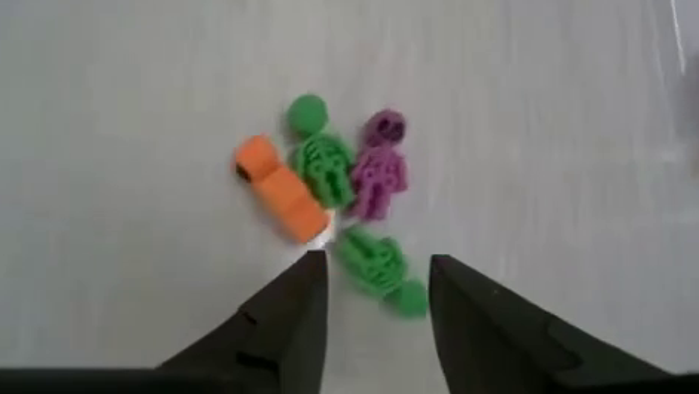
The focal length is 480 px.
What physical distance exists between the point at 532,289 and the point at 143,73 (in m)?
0.17

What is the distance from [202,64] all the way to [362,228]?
83 mm

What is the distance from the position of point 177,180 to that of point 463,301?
4.52 inches

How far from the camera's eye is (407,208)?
18.6 centimetres

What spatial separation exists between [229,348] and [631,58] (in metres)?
0.24

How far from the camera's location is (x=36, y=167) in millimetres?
152

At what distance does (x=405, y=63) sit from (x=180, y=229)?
10.8 centimetres

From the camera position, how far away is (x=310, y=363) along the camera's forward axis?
0.08m

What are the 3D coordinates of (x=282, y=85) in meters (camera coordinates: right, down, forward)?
(-0.025, -0.042, 0.179)

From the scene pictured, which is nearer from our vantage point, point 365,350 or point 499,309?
point 499,309

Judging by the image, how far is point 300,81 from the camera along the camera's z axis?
0.18 m

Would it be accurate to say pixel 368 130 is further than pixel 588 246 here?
No

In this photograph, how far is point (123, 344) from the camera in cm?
15.0

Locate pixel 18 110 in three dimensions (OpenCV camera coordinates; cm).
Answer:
(-10.9, -2.8, 15.4)

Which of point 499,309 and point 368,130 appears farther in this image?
point 368,130

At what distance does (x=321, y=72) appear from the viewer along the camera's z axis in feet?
0.60

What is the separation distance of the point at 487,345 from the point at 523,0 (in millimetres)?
188

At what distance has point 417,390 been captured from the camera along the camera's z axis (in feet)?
0.57

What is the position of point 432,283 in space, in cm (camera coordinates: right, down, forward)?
(1.7, 1.8, 10.2)

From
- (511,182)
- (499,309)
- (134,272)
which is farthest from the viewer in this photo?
(511,182)

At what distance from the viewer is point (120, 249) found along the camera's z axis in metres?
0.15

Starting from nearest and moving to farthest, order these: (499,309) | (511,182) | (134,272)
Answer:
(499,309) → (134,272) → (511,182)

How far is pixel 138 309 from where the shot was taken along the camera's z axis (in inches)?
6.02
